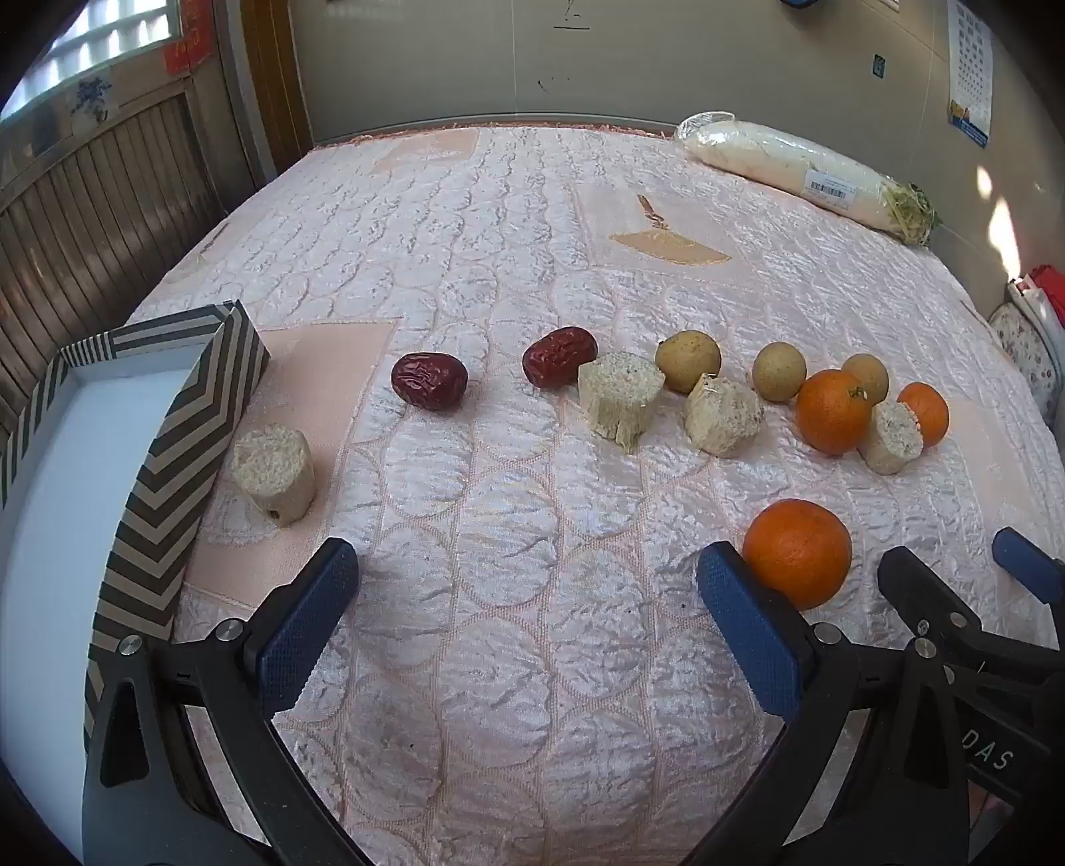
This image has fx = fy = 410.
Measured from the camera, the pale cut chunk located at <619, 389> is 5 inches away.
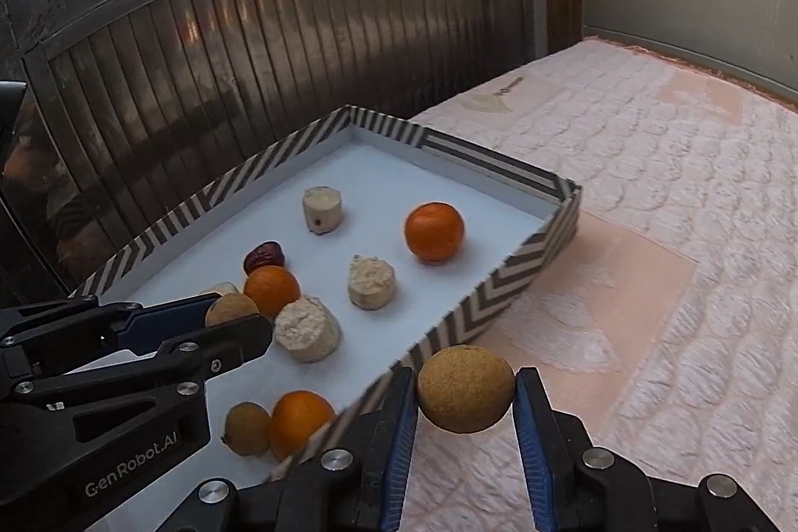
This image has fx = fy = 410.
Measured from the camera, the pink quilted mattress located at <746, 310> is 8 inches away.
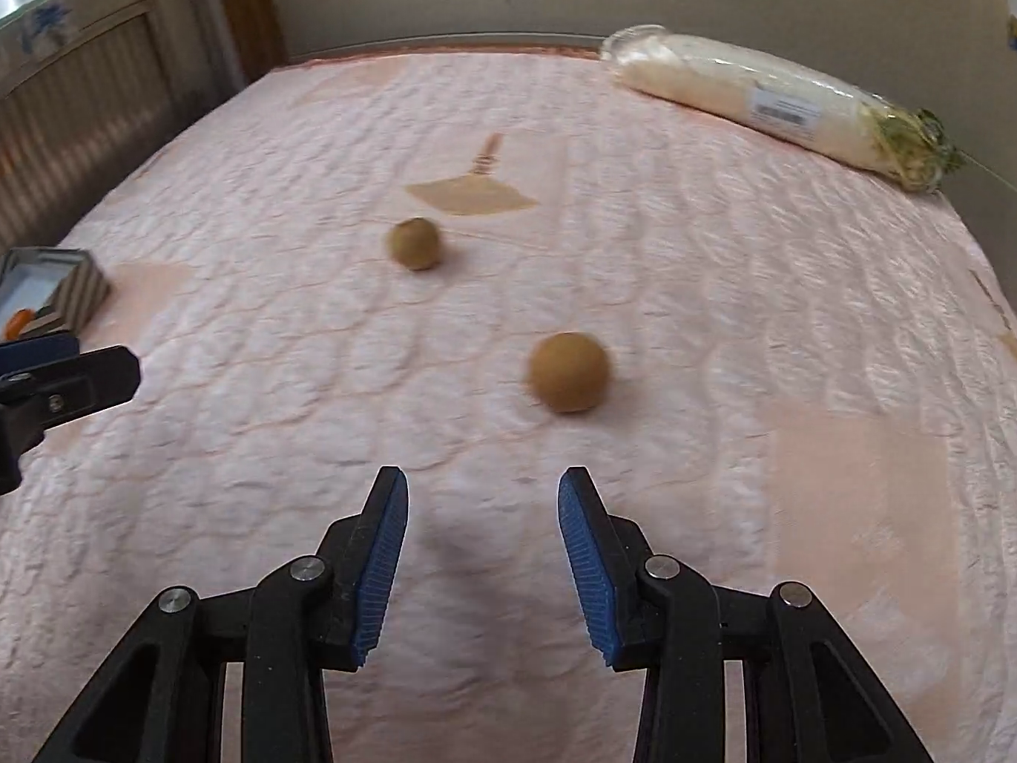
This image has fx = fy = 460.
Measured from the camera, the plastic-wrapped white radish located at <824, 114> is 9 inches away.
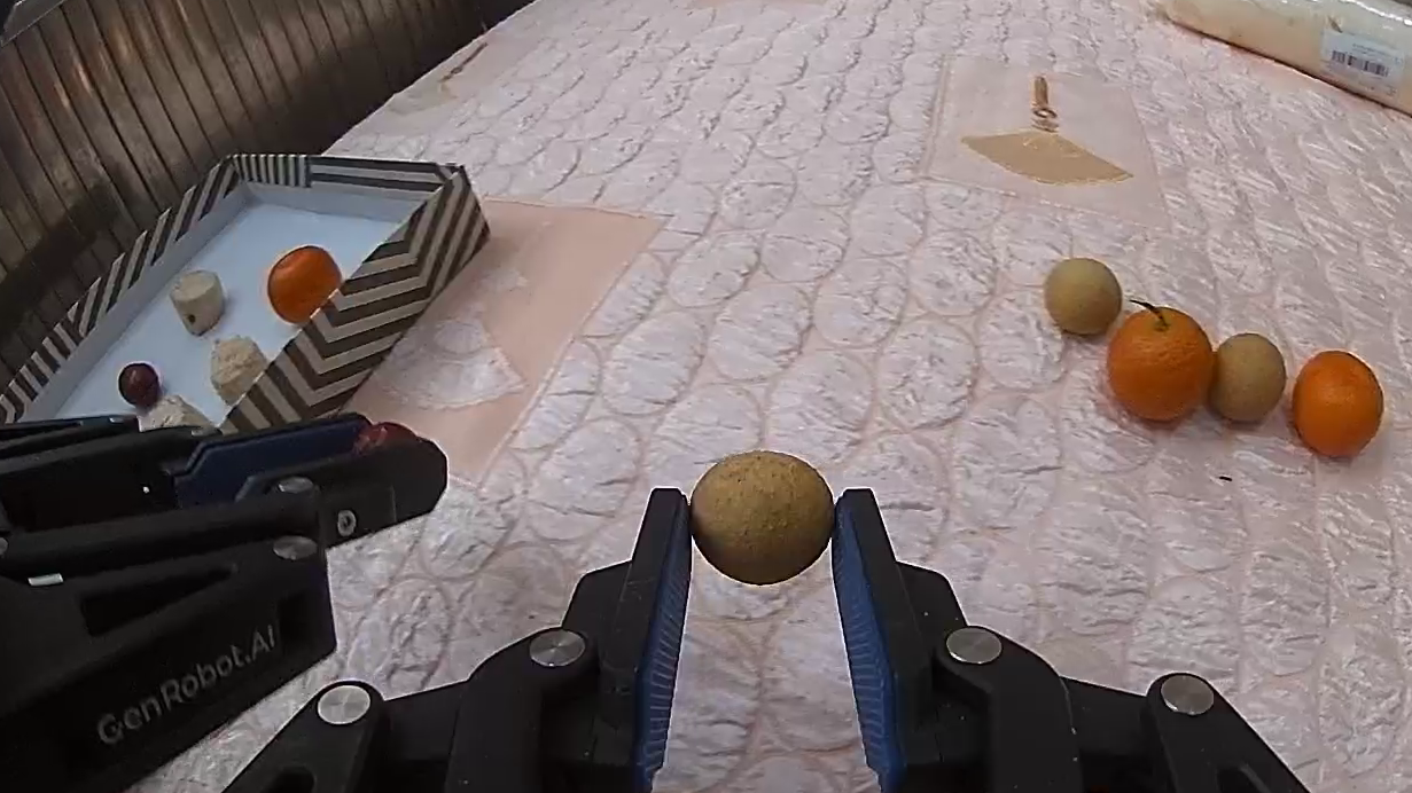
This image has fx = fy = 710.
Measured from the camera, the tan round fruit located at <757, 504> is 4 inches away.
